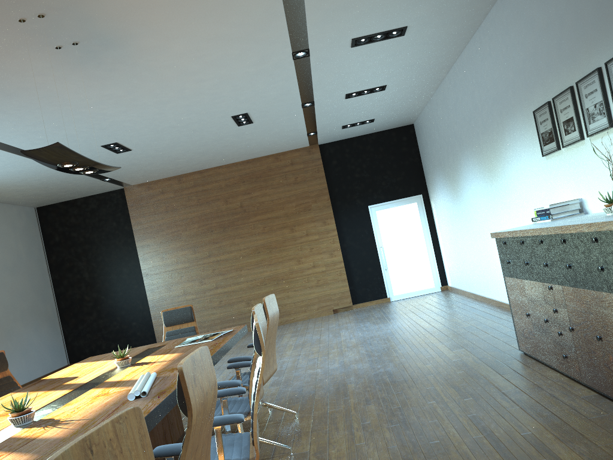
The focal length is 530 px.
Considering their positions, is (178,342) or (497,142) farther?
(497,142)

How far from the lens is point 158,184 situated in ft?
38.6

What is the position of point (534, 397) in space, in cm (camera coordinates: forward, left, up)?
(399, -172, -108)

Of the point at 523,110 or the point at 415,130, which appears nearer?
the point at 523,110

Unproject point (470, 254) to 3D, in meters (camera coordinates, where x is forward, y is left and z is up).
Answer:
(9.22, -2.86, -0.01)

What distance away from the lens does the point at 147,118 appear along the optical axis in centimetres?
738

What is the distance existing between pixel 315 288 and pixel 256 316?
8621 mm

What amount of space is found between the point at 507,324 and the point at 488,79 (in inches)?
122

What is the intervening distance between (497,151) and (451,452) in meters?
4.63

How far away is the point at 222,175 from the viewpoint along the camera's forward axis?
1170 cm

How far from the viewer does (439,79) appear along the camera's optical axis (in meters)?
8.52

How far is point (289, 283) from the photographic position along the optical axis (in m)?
11.7

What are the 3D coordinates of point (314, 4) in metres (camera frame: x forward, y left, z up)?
(5.03, -0.08, 2.37)

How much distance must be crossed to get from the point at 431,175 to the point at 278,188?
3280 mm

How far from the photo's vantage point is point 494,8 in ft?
19.7

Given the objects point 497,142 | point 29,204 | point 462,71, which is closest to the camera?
point 497,142

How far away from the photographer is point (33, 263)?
11463 millimetres

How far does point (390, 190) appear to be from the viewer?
11.6m

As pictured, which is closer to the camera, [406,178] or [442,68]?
[442,68]

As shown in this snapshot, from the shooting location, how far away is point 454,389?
461 centimetres

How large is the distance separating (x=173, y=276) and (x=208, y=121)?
4.66m

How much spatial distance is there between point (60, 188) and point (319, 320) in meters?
5.87

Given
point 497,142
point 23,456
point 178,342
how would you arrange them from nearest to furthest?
1. point 23,456
2. point 178,342
3. point 497,142
